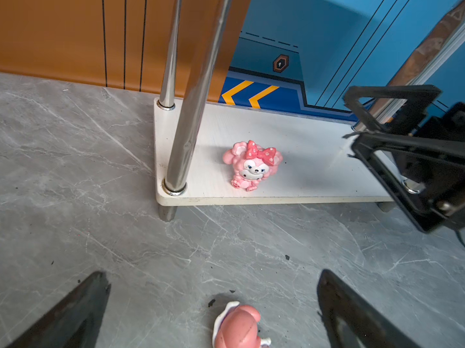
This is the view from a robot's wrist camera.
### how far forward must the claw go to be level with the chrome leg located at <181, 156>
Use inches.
5.6 in more.

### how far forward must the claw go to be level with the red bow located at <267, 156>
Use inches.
6.5 in more.

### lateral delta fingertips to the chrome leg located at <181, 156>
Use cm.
That's 3.0 cm to the left.

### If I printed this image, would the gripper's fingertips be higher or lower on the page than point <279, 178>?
In the image, the gripper's fingertips appear lower than point <279, 178>.

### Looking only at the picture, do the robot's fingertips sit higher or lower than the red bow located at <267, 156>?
The robot's fingertips are lower in the picture.

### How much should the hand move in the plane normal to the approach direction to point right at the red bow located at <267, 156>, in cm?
It's 6.7 cm to the right and 2.4 cm down in the gripper's frame.

